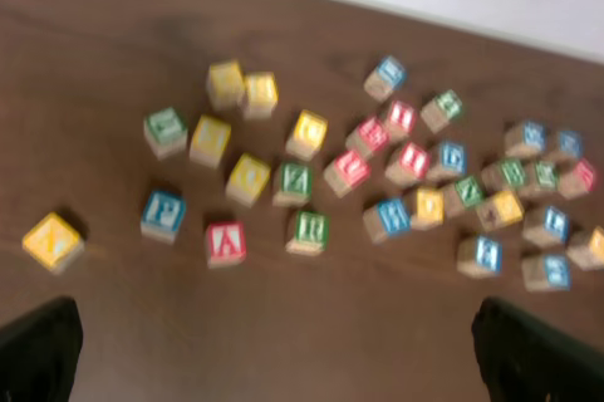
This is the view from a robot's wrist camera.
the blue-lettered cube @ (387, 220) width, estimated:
43 mm
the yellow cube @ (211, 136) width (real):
30 mm
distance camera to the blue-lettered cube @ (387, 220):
398 mm
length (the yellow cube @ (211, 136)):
45 mm
